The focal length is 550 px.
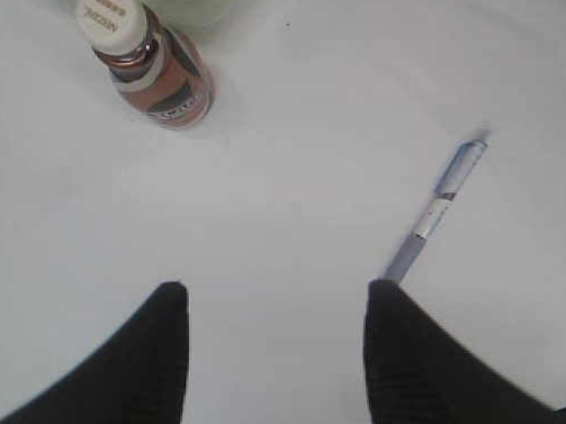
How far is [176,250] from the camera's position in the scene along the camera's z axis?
0.421m

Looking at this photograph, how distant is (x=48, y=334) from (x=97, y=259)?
2.61 inches

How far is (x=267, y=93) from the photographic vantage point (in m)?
0.422

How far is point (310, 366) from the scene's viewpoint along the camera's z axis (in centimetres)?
41.6

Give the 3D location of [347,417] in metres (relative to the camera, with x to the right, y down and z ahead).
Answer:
(0.046, 0.148, 0.415)

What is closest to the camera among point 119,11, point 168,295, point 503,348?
point 168,295

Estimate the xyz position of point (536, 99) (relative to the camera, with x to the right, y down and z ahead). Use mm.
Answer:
(188, -84, 416)

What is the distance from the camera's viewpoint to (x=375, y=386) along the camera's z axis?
4.45 inches

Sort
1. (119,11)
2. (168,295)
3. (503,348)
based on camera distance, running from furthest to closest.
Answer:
(503,348), (119,11), (168,295)

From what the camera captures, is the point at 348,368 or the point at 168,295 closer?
the point at 168,295

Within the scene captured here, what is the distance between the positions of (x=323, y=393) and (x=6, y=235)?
0.268 m

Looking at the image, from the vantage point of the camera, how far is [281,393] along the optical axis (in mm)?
416

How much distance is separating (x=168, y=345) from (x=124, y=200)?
0.341 meters

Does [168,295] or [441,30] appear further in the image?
[441,30]

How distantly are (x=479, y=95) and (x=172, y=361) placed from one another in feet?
1.224

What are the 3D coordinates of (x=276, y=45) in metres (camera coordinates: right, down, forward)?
(-0.005, -0.129, 0.423)

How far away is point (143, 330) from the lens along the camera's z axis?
9.5 centimetres

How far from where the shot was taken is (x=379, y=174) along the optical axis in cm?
41.8

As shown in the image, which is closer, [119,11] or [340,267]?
[119,11]

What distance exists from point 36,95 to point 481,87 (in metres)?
0.342

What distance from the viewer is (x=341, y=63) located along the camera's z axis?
421 mm

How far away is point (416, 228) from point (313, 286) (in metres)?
0.087

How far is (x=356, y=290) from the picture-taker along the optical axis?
41.6 centimetres
